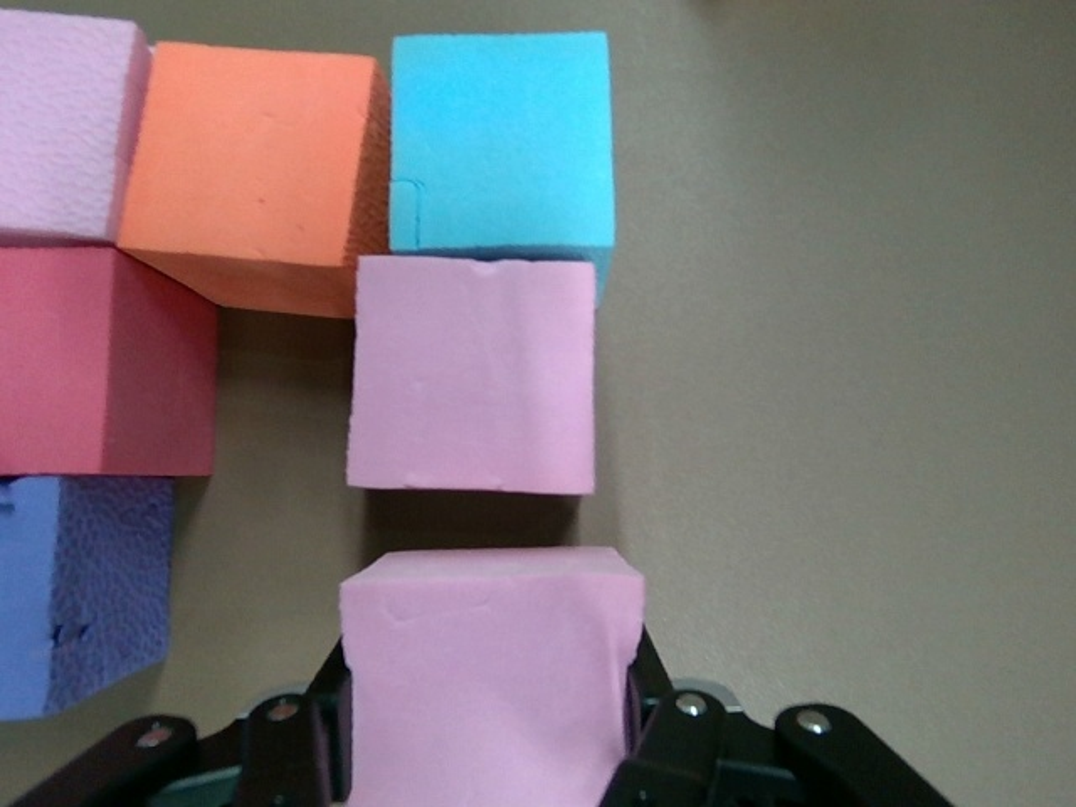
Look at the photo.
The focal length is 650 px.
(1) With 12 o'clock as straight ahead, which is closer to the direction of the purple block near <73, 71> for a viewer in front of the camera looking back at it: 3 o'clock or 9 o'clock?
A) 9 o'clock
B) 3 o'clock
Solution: B
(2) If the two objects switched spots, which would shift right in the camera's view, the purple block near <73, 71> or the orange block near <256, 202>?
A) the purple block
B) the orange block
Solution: A
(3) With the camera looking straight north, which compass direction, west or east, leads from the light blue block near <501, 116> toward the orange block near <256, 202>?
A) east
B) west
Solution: B
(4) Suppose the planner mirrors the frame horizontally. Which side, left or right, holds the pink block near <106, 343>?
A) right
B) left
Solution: A
